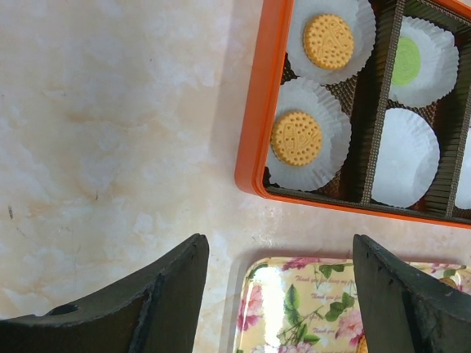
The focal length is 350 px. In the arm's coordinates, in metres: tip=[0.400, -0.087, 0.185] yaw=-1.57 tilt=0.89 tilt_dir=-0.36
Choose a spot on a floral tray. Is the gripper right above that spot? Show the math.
Floral tray: pixel (298, 331)
Where the gripper would land: (201, 209)
Offset right in the picture ≈ 0.094 m
Offset up in the picture ≈ -0.124 m
Picture right, in the arm's axes = (cos(yaw), sin(yaw)) = (cos(-1.57), sin(-1.57)) = (0.001, -1.000)
Picture up, in the arm's axes = (-sin(yaw), cos(yaw)) = (1.000, 0.001)
Move = offset right × picture right + offset up × picture up = 0.094 × (0.001, -1.000) + (-0.124) × (1.000, 0.001) = (-0.124, -0.094) m
New position = tip + move = (0.400, -0.087) + (-0.124, -0.094) = (0.276, -0.181) m
Length of the move = √((-0.124)² + (-0.094)²) = 0.156 m
Lined up (within 0.02 m)? 0.156 ≥ 0.02, so no
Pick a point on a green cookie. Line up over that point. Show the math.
Green cookie: pixel (406, 63)
Where the gripper would land: (201, 209)
Offset right in the picture ≈ 0.203 m
Offset up in the picture ≈ 0.143 m
Picture right, in the arm's axes = (cos(yaw), sin(yaw)) = (cos(-1.57), sin(-1.57)) = (0.001, -1.000)
Picture up, in the arm's axes = (-sin(yaw), cos(yaw)) = (1.000, 0.001)
Move = offset right × picture right + offset up × picture up = 0.203 × (0.001, -1.000) + 0.143 × (1.000, 0.001) = (0.143, -0.203) m
New position = tip + move = (0.400, -0.087) + (0.143, -0.203) = (0.543, -0.290) m
Length of the move = √(0.143² + (-0.203)²) = 0.248 m
Lined up to begin with (within 0.02 m)? 0.248 ≥ 0.02, so no
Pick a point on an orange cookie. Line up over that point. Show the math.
Orange cookie: pixel (327, 40)
Where the gripper would land: (201, 209)
Offset right in the picture ≈ 0.107 m
Offset up in the picture ≈ 0.149 m
Picture right, in the arm's axes = (cos(yaw), sin(yaw)) = (cos(-1.57), sin(-1.57)) = (0.001, -1.000)
Picture up, in the arm's axes = (-sin(yaw), cos(yaw)) = (1.000, 0.001)
Move = offset right × picture right + offset up × picture up = 0.107 × (0.001, -1.000) + 0.149 × (1.000, 0.001) = (0.149, -0.107) m
New position = tip + move = (0.400, -0.087) + (0.149, -0.107) = (0.549, -0.194) m
Length of the move = √(0.149² + (-0.107)²) = 0.183 m
Lined up to begin with (within 0.02 m)? 0.183 ≥ 0.02, so no
